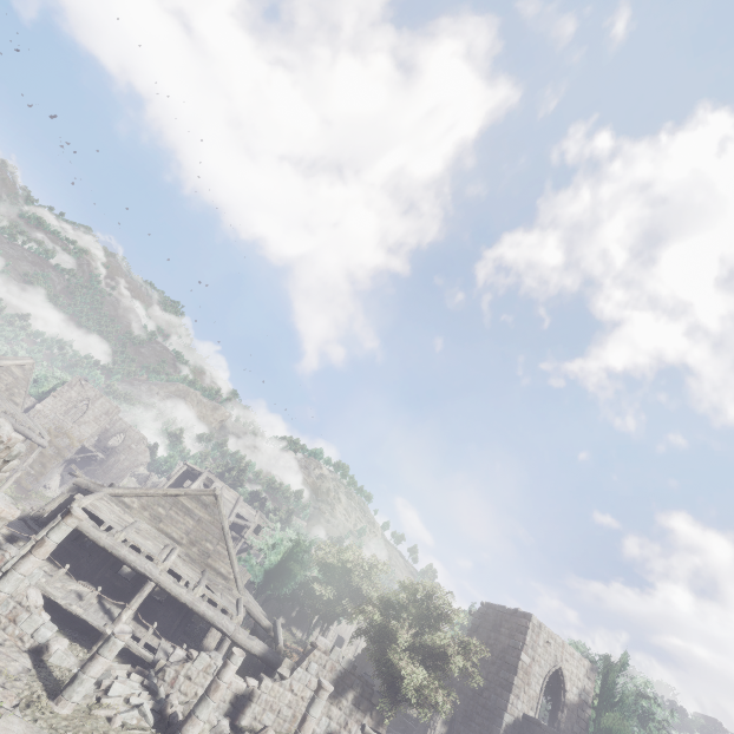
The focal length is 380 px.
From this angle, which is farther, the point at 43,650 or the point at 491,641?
the point at 491,641

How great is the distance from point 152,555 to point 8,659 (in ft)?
17.8

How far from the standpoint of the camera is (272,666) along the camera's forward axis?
16.5m

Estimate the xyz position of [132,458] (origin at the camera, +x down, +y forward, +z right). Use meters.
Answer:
(15.72, 63.71, -39.98)

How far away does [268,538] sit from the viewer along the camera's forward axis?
96.7ft

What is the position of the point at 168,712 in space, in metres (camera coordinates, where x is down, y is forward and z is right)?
(11.37, 12.20, -6.55)

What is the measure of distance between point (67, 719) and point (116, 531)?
279 inches

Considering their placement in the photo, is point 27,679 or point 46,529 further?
point 46,529

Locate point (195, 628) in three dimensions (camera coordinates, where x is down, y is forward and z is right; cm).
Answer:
(1417, 2014, -930)

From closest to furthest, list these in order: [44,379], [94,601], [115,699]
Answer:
[115,699], [94,601], [44,379]

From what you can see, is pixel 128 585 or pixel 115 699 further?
pixel 128 585

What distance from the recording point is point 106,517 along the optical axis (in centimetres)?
1644

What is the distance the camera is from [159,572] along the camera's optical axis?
52.8ft

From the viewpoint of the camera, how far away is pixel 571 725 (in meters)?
21.2

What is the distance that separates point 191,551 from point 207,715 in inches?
334

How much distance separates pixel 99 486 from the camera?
23.3 metres

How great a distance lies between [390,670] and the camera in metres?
16.9

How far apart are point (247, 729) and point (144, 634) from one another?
241 inches

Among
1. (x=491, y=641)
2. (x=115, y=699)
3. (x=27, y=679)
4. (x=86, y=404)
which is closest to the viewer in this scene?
(x=27, y=679)

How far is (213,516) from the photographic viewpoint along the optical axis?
19651 mm

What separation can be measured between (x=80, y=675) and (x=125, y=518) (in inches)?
313

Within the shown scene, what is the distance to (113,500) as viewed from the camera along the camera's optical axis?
17998 mm

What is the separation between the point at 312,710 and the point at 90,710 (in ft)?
22.1
